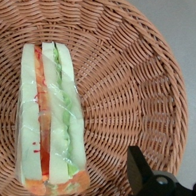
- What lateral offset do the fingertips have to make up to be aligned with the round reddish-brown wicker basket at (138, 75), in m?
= 0.065 right
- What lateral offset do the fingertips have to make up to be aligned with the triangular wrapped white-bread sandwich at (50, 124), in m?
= 0.020 left
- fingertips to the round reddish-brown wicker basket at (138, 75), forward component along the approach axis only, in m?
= 0.107
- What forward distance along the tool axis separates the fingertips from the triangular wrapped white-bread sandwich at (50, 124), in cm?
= 0.9
